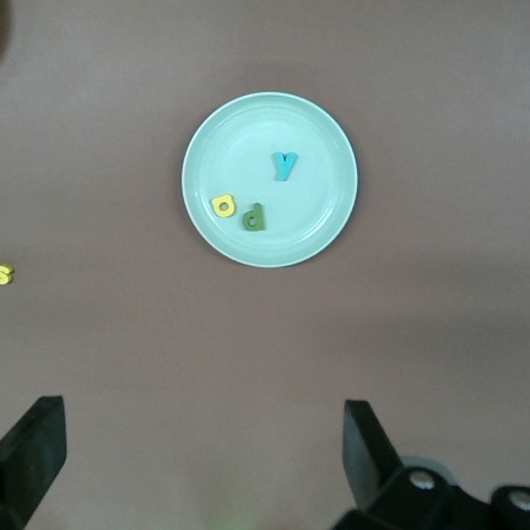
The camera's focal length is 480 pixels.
gripper-frame offset to the blue plate at pixel (270,165): 0.050 m right; 0.098 m up; 0.407 m forward
